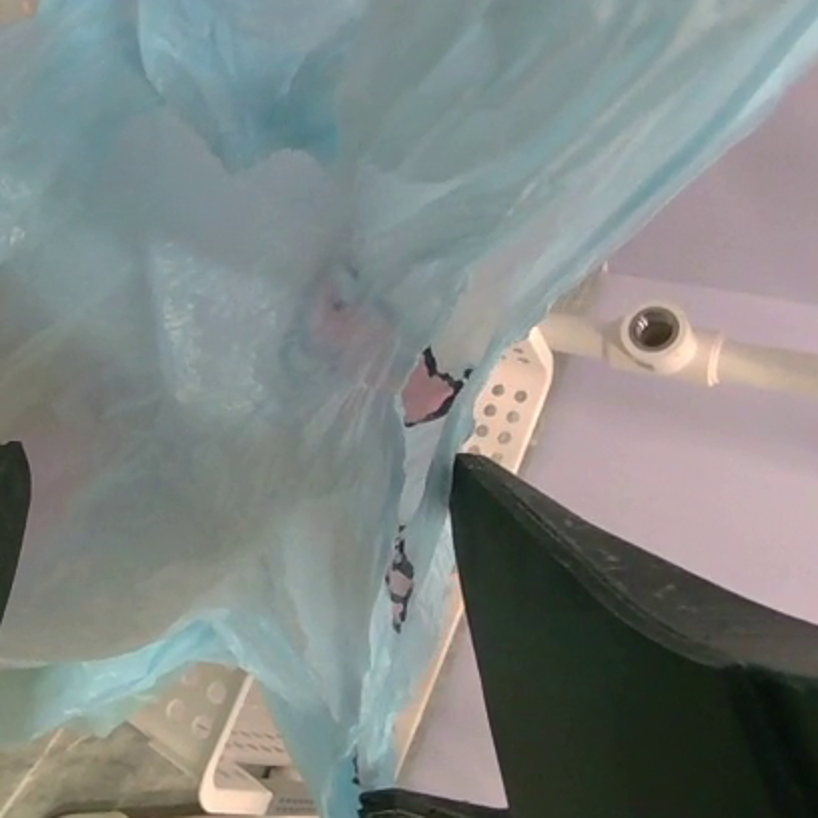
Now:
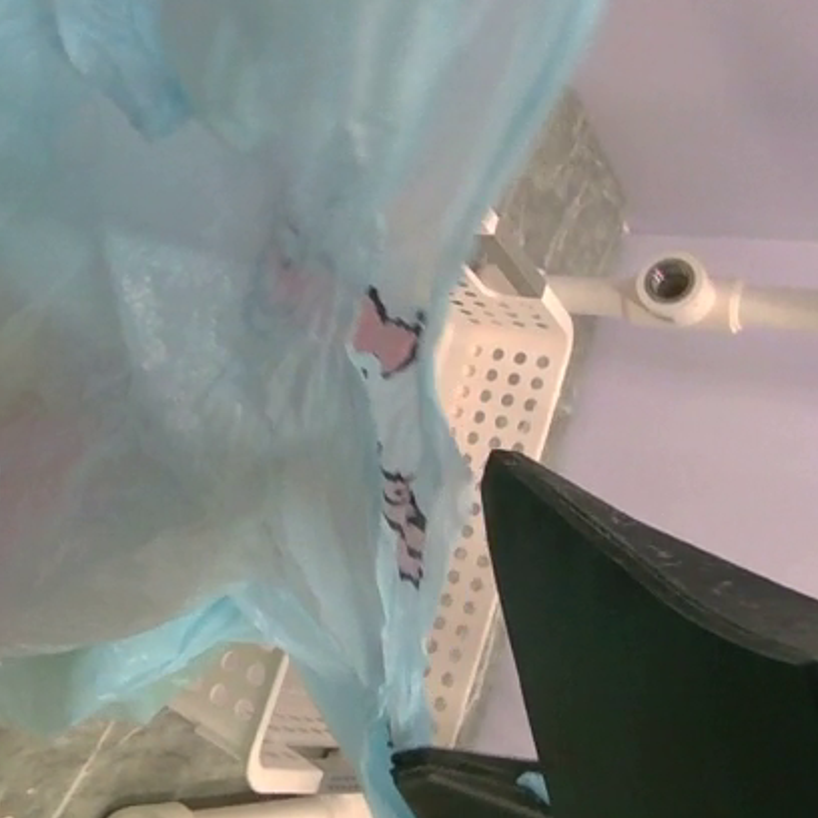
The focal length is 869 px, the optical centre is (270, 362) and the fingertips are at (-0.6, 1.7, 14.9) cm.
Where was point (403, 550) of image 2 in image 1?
[388, 595]
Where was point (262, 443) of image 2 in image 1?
[286, 483]
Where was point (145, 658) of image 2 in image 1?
[113, 675]
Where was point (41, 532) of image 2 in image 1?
[40, 551]
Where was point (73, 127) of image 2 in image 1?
[125, 142]
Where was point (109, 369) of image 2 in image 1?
[133, 394]
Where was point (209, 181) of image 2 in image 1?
[266, 213]
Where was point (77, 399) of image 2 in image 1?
[94, 421]
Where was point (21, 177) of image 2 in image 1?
[67, 190]
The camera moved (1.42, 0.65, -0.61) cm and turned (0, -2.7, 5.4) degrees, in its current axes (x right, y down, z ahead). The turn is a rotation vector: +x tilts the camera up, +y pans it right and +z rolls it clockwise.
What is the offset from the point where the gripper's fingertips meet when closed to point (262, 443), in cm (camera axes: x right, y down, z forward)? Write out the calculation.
Same point in image 1: (286, 483)
Lens distortion: small
Corrected for the turn = (286, 483) rotated by (0, 2.7, -5.4) degrees = (338, 479)
Shift in x = 338 − 262 = 76 px
Pixels from centre = 338 − 270 = 68 px
Depth = (focal length × move right − pixels from centre × move ahead) ÷ shift = (869 × 1.42 − 68 × (-0.61)) ÷ 76 = (1233.98 − (-41.48)) ÷ 76 = 1275.46 ÷ 76 = 16.8 cm
Right of the camera = (x − centre x) × depth ÷ focal length = (262 − 270) × 16.8 ÷ 869 = -0.2 cm
Down from the camera = (y − centre y) × depth ÷ focal length = (443 − 362) × 16.8 ÷ 869 = 1.6 cm
Offset = (right, down, depth) − fingertips = (-0.2, 1.6, 16.8) − (-0.6, 1.7, 14.9) = (0.4, -0.1, 1.9) cm
Between the fingers? maybe
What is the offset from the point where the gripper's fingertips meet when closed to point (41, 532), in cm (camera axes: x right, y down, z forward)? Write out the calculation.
Same point in image 1: (40, 551)
Lens distortion: small
Corrected for the turn = (40, 551) rotated by (0, 2.7, -5.4) degrees = (102, 568)
Shift in x = 102 − 41 = 61 px
Pixels from centre = 102 − 270 = -168 px
Depth = (focal length × move right − pixels from centre × move ahead) ÷ shift = (869 × 1.42 − (-168) × (-0.61)) ÷ 61 = (1233.98 − 102.48) ÷ 61 = 1131.5 ÷ 61 = 18.5 cm
Right of the camera = (x − centre x) × depth ÷ focal length = (41 − 270) × 18.5 ÷ 869 = -4.9 cm
Down from the camera = (y − centre y) × depth ÷ focal length = (532 − 362) × 18.5 ÷ 869 = 3.6 cm
Offset = (right, down, depth) − fingertips = (-4.9, 3.6, 18.5) − (-0.6, 1.7, 14.9) = (-4.3, 1.9, 3.6) cm
Between the fingers? no
